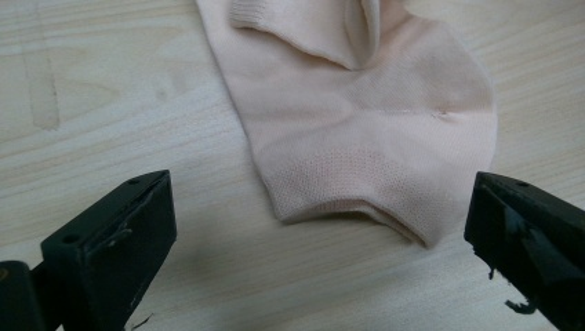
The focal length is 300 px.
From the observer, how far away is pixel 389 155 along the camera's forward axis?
0.396 feet

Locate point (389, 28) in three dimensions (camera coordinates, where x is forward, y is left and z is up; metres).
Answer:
(0.134, -0.044, 0.062)

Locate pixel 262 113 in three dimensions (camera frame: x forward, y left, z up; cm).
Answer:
(12.3, 1.2, 2.1)

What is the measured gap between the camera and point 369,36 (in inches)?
5.05

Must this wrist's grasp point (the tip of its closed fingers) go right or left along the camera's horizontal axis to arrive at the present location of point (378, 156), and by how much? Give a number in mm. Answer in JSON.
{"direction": "right", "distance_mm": 25}

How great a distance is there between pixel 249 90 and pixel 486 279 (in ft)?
0.404

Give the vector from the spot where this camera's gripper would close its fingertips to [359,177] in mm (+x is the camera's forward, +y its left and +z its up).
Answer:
(4, -17, 3)

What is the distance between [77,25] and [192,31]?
4.7 cm

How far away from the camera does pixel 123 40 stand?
0.413 ft

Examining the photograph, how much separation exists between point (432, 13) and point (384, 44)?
0.030m

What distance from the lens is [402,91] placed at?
0.128m

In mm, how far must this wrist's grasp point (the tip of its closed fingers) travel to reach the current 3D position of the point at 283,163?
16

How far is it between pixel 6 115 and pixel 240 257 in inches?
4.26

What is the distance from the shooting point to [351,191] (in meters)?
0.116

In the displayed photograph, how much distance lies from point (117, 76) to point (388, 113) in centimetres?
11.4

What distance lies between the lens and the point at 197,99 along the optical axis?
0.403 feet

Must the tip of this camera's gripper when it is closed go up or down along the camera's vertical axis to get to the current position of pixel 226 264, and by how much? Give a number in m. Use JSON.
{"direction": "down", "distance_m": 0.030}

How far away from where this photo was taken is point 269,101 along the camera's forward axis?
125mm

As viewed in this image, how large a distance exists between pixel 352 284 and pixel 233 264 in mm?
46

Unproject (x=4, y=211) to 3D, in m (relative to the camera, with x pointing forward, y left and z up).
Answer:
(0.111, 0.108, -0.017)

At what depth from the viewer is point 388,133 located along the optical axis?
0.409 feet

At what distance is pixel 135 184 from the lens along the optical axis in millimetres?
79
